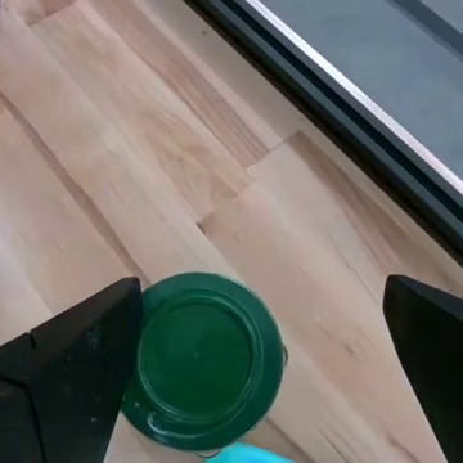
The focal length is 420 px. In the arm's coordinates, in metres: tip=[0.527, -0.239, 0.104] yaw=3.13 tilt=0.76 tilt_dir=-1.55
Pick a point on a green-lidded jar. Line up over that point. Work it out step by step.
Green-lidded jar: at (203, 360)
Going straight down, the gripper lands at: (273, 301)
Error right in the picture ≈ -0.019 m
Error up in the picture ≈ -0.014 m
Picture right, in the arm's axes = (cos(yaw), sin(yaw)) = (cos(3.13), sin(3.13)) = (-1.000, 0.012)
Picture up, in the arm's axes = (-sin(yaw), cos(yaw)) = (-0.012, -1.000)
Move = error right · picture right + error up · picture up = -0.019 · (-1.000, 0.012) + (-0.014) · (-0.012, -1.000) = (0.019, 0.014) m
Target = tip + move = (0.527, -0.239) + (0.019, 0.014) = (0.546, -0.225) m
Distance to move = √(0.019² + 0.014²) = 0.024 m
Lined up already (within 0.02 m)? 0.024 ≥ 0.02, so no
